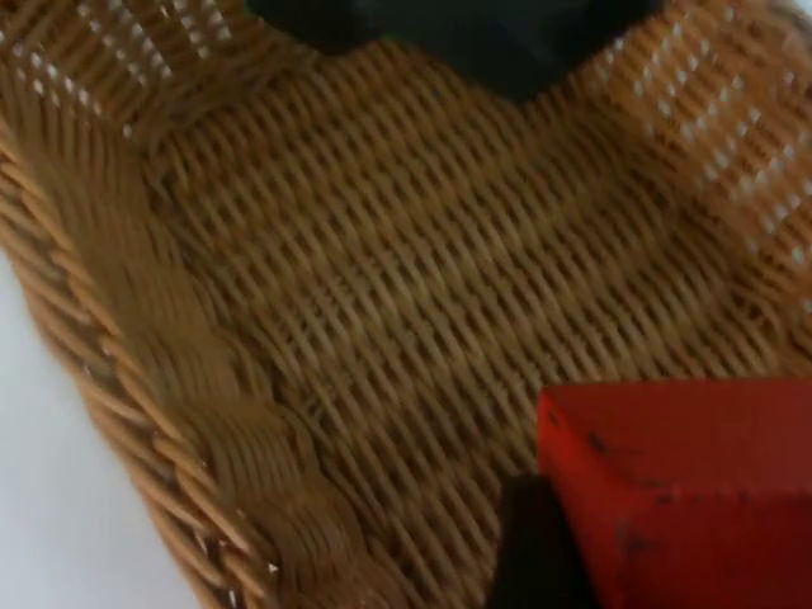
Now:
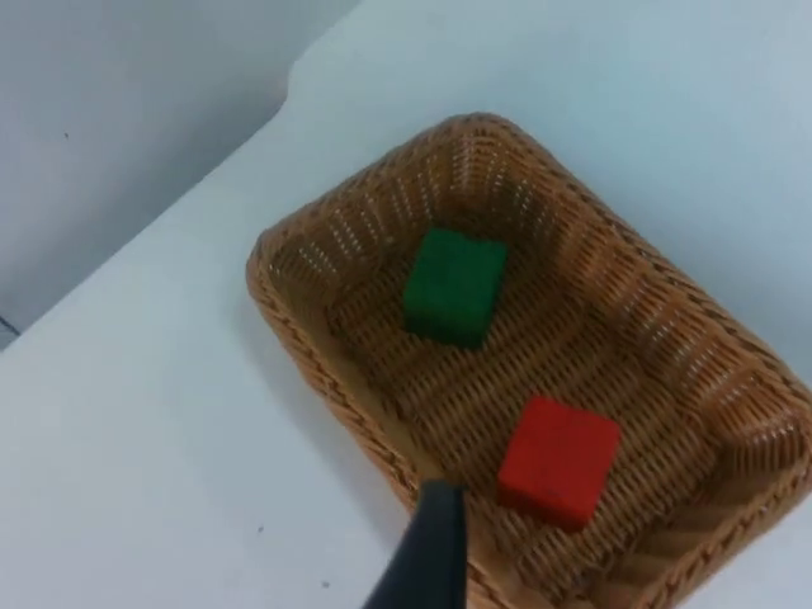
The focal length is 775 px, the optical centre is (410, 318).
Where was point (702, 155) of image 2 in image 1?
out of view
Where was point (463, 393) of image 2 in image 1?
[417, 355]
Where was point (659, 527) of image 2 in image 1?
out of view
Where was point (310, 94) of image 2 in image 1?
out of view
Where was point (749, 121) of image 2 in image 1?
out of view
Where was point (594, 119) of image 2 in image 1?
out of view
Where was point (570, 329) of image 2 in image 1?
[645, 242]
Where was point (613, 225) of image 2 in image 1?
[789, 15]
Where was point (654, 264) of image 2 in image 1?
out of view
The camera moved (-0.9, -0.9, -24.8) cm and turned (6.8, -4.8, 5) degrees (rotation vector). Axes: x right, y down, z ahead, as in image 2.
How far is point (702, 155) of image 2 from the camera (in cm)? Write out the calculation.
In image 1: out of view, so can't triangulate
Estimated depth ≈ 54.0 cm
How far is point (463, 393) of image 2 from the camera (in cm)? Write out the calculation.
In image 1: (417, 355)
Lens distortion: small
Without the rotation = (417, 355) rotated by (-6.8, 4.8, -5) degrees = (490, 445)
Parallax in y = 445 − 393 = 52 px
Pixels from centre = 445 − 318 = 127 px
Depth = (focal length × move down − pixels from centre × move ahead) ÷ parallax = (775 × (-0.9) − 127 × (-24.8)) ÷ 52 = (-697.5 − (-3149.6)) ÷ 52 = 2452.1 ÷ 52 = 47.2 cm
